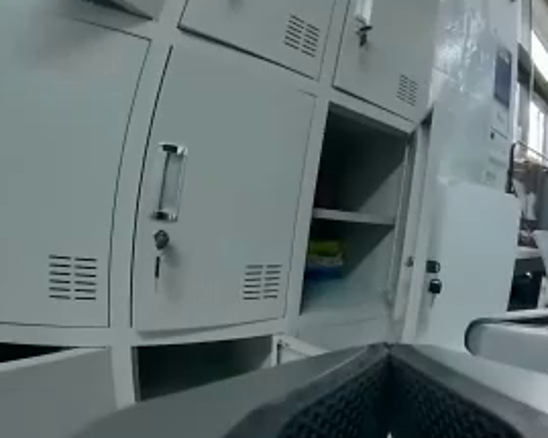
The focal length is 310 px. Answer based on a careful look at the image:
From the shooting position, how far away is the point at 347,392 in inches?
3.28

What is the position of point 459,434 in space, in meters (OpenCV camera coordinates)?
(0.042, 0.057, 0.060)

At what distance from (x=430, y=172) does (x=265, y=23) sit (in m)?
0.388

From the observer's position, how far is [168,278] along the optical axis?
0.482 m

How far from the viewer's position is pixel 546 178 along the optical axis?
1618 millimetres

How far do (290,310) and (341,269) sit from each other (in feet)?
1.218

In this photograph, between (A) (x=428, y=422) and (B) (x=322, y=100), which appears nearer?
(A) (x=428, y=422)

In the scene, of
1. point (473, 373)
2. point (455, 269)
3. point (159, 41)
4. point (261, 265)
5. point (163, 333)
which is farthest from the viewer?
point (455, 269)

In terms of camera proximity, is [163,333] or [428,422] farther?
[163,333]

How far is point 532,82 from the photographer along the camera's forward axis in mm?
2304

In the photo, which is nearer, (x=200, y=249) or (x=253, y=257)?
(x=200, y=249)

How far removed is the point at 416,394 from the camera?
3.20 inches

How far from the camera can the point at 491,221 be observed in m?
0.778

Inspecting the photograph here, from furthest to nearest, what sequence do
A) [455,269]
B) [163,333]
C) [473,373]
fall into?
[455,269], [163,333], [473,373]

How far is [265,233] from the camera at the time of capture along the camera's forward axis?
21.63 inches

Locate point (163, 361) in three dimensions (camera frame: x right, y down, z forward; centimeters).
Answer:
(-30.7, 37.4, 82.2)

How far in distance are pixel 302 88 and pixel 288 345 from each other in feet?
1.560

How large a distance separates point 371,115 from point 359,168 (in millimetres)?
301

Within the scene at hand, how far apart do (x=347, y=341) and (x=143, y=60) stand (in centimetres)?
64.4

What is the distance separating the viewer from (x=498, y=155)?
62.07 inches

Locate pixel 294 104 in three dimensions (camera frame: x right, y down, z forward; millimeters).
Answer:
(29, -205, 540)

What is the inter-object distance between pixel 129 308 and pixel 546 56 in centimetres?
499.1

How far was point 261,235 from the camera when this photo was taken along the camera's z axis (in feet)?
1.796
